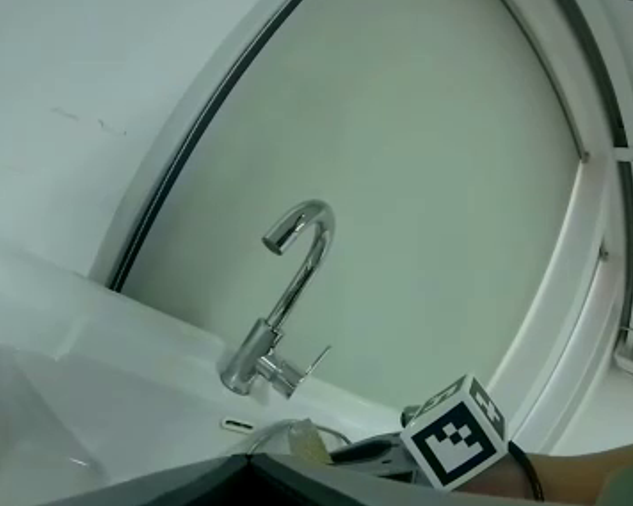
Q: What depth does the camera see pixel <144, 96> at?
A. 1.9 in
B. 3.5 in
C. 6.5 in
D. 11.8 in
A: D
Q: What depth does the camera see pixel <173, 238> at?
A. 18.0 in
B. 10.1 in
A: A
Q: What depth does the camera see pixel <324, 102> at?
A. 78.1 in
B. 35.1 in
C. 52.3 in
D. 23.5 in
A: D
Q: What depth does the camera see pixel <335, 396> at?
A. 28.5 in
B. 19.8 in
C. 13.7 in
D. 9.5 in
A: B
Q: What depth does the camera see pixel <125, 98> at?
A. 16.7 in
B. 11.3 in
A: B
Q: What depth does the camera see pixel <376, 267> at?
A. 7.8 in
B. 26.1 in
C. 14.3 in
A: B
